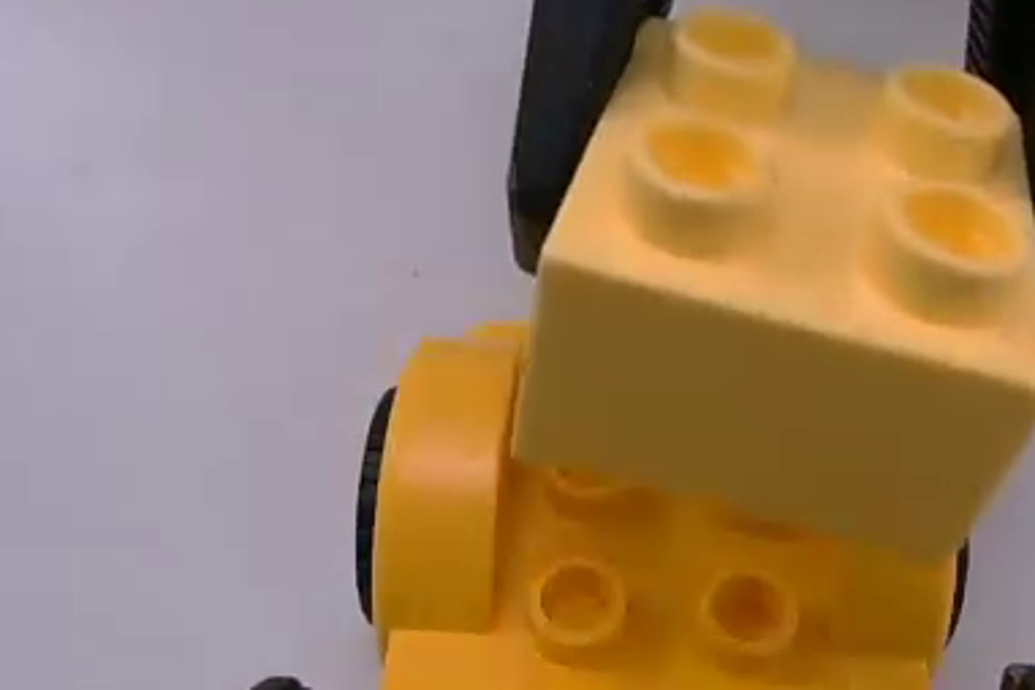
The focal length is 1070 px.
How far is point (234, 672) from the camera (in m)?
0.118
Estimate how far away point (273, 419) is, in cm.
14.2
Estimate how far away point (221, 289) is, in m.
0.159
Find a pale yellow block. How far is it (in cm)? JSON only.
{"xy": [789, 316], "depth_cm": 6.7}
